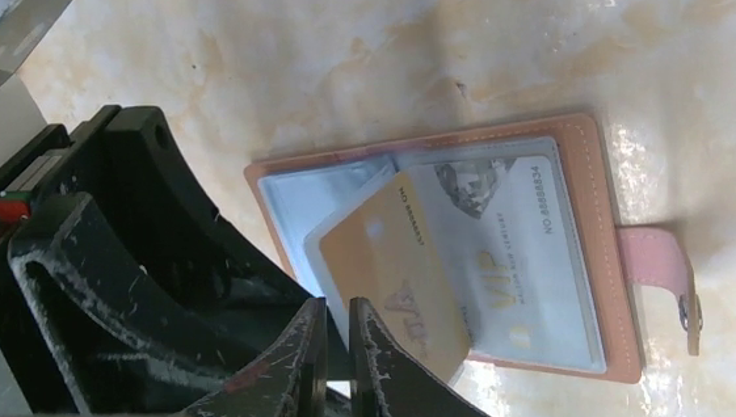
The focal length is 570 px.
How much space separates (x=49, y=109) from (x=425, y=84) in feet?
0.865

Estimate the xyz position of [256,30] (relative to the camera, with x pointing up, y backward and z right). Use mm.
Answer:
(71, -229, -45)

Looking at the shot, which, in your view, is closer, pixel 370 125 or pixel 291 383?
pixel 291 383

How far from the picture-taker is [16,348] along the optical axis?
0.417 feet

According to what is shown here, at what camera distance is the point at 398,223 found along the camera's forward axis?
21.3 cm

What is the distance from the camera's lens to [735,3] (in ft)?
0.469

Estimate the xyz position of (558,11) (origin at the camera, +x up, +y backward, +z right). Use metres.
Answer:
(0.057, -0.166, 0.055)

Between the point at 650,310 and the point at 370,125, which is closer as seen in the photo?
the point at 650,310

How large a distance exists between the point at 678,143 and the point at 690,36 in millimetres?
30

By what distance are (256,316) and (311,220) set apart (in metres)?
0.074

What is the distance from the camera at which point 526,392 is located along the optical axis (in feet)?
0.801

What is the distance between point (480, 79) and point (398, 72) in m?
0.031

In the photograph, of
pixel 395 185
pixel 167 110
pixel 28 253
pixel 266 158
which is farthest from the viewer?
pixel 167 110

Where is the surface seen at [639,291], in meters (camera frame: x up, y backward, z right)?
(-0.028, -0.193, 0.092)

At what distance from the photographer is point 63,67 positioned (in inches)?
12.45

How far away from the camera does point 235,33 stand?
23.5 cm

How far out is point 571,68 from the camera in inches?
6.75

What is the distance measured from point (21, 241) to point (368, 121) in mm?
133

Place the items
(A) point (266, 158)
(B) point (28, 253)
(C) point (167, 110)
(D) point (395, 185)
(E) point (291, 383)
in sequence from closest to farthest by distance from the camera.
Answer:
(E) point (291, 383)
(B) point (28, 253)
(D) point (395, 185)
(A) point (266, 158)
(C) point (167, 110)

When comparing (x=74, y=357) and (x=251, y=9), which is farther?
(x=251, y=9)

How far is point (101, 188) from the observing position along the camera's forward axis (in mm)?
160

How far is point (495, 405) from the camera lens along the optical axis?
25.9 cm

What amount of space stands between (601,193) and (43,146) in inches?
6.55
